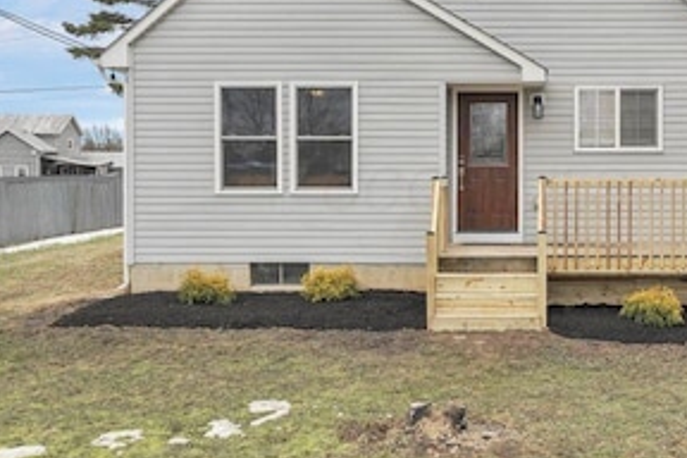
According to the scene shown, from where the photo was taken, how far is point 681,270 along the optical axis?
28.2 feet

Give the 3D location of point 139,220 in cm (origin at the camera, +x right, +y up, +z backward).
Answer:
(-252, 12, -1072)

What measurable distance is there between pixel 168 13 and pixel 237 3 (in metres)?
0.87

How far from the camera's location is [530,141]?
10450 millimetres

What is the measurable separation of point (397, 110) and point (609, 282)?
3.37 meters

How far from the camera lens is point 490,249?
964 cm

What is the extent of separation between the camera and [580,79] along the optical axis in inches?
404

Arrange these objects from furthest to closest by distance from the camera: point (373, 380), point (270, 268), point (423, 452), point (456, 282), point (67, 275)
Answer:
point (67, 275), point (270, 268), point (456, 282), point (373, 380), point (423, 452)

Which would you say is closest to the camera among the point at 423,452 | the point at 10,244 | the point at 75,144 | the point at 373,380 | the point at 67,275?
the point at 423,452

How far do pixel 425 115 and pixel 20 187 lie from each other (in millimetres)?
14871

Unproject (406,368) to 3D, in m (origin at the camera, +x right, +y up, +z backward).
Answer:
(0.57, -1.22, -7.08)

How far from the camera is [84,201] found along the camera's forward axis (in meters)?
25.7

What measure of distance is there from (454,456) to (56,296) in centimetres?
813

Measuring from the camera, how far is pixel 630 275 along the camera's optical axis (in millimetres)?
8767

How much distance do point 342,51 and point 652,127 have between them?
4.17 meters

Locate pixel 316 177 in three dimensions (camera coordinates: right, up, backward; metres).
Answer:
(-0.31, 0.65, -10.26)

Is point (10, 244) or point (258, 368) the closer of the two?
point (258, 368)

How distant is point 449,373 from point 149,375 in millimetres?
2574

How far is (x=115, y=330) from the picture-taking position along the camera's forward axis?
9.13m

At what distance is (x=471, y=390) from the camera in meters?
6.34

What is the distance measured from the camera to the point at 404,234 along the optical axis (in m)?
10.2

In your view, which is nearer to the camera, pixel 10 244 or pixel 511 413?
pixel 511 413
